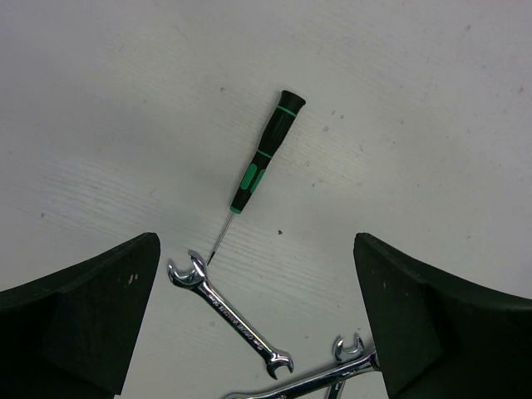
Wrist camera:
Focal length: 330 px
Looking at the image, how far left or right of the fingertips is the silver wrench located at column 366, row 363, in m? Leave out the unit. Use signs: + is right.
+0.098
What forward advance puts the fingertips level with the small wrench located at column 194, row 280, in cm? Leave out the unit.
3.5
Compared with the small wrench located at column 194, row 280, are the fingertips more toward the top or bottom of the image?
top
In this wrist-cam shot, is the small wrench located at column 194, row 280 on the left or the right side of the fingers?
left
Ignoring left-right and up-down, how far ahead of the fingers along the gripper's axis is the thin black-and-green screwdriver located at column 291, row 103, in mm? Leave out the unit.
121
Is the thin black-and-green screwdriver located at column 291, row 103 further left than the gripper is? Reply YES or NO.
NO
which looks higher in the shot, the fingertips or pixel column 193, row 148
pixel column 193, row 148
